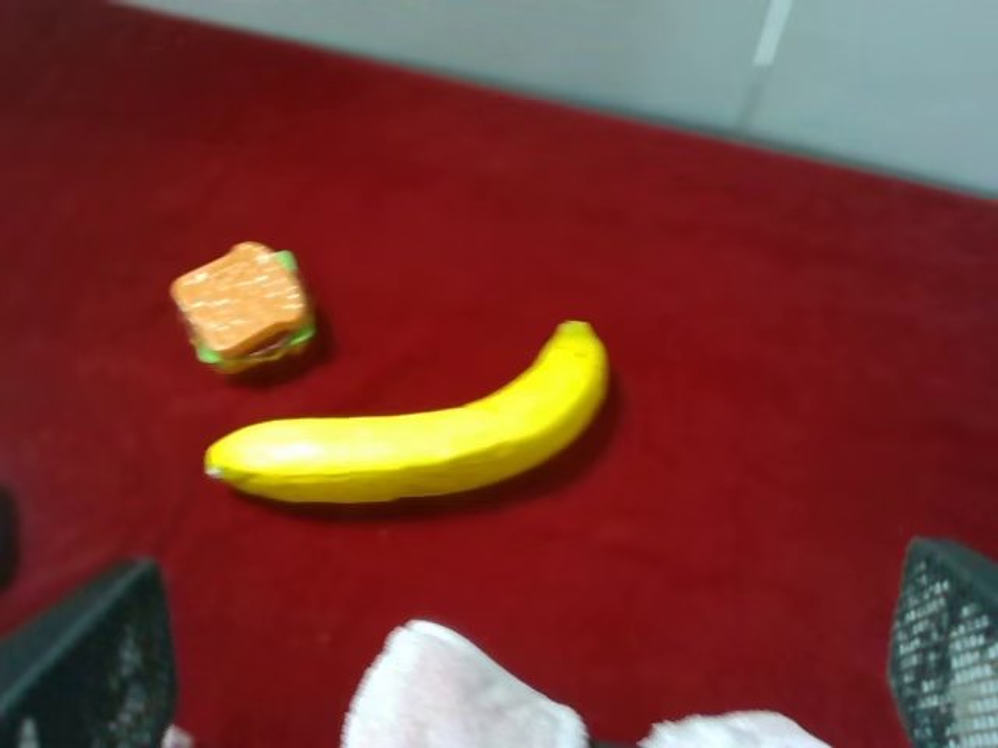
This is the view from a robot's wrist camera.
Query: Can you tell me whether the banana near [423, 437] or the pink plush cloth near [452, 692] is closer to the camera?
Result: pink plush cloth
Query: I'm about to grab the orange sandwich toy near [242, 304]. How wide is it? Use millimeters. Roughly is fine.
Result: 57
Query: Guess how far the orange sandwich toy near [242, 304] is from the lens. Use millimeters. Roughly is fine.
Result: 447
